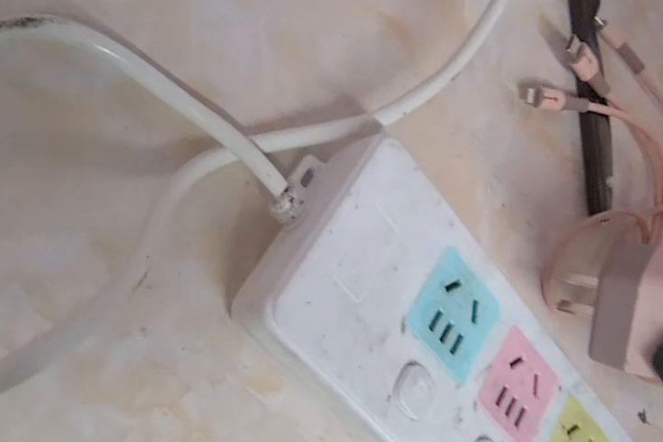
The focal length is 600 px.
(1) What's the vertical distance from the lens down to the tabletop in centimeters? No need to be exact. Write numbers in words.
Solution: nineteen centimetres
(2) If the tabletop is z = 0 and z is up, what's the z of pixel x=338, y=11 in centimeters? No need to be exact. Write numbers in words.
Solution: zero centimetres
